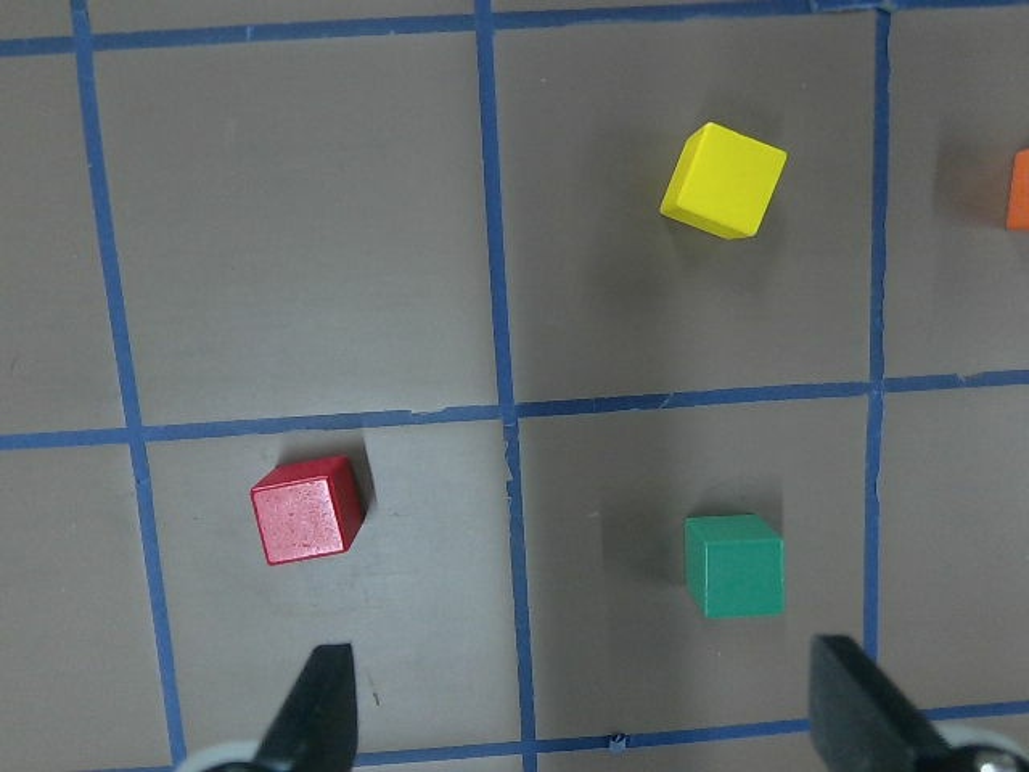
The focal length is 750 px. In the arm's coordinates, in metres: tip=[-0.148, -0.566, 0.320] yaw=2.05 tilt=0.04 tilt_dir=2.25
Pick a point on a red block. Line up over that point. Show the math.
Red block: pixel (309, 510)
Where the gripper would land: (522, 424)
Offset right in the image ≈ -0.128 m
Offset up in the image ≈ -0.040 m
Image right, in the arm's axes = (cos(yaw), sin(yaw)) = (cos(2.05), sin(2.05)) = (-0.461, 0.887)
Image up, in the arm's axes = (-sin(yaw), cos(yaw)) = (-0.887, -0.461)
Move = offset right × image right + offset up × image up = -0.128 × (-0.461, 0.887) + (-0.040) × (-0.887, -0.461) = (0.094, -0.095) m
Goal = tip + move = (-0.148, -0.566) + (0.094, -0.095) = (-0.054, -0.661) m
Distance to move = √(0.094² + (-0.095)²) = 0.134 m
Already lined up (within 0.02 m)? 0.134 ≥ 0.02, so no
